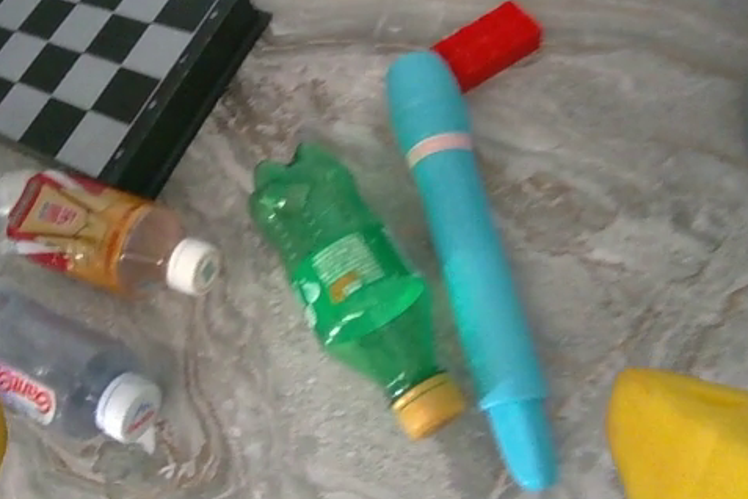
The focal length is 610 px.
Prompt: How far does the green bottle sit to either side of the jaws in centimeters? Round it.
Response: It's 2 centimetres to the right.

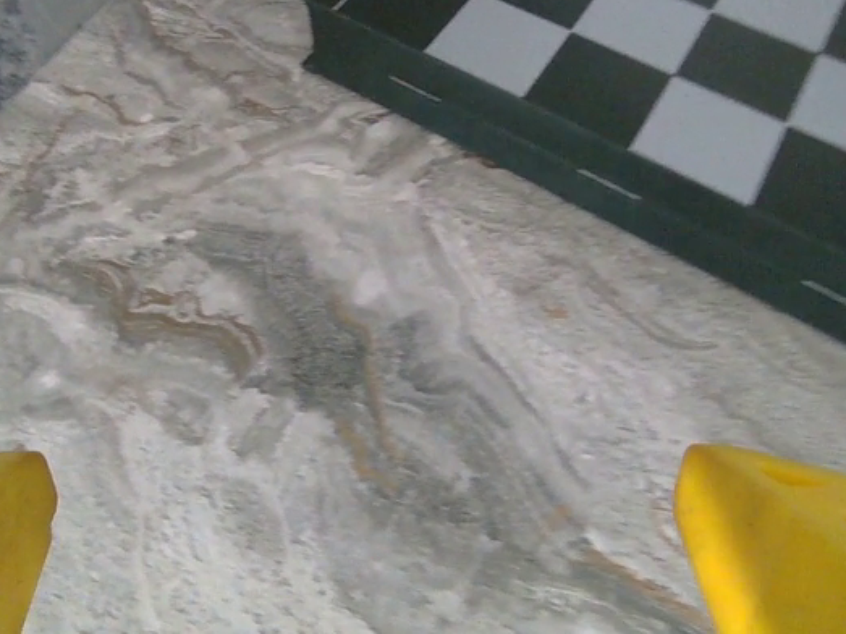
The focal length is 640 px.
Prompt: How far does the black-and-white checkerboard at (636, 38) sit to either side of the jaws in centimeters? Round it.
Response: It's 10 centimetres to the right.

